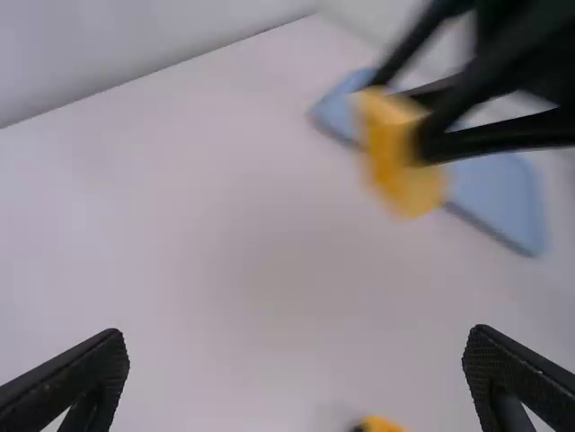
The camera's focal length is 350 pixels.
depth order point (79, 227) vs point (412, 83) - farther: Point (412, 83).
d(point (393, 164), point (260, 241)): 232 millimeters.
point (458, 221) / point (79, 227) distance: 455 millimeters.
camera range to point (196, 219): 329 millimeters.
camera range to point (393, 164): 122 millimeters.
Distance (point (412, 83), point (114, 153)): 602 millimeters.
